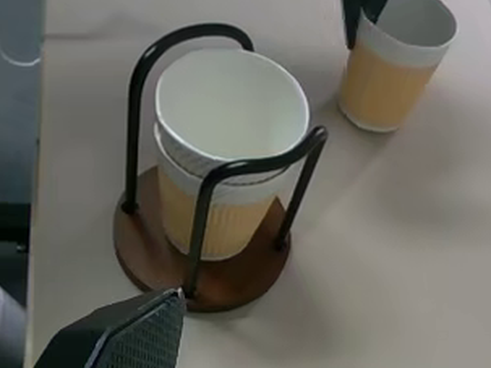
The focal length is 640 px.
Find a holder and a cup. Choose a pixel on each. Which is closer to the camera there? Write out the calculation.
Holder: at (232, 282), depth ≈ 35.6 cm
Cup: at (397, 55), depth ≈ 39.6 cm
Depths: 35.6 < 39.6
Closer to the camera: holder
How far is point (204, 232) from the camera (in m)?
0.310
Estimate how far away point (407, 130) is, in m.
0.471
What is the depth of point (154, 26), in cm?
44.9
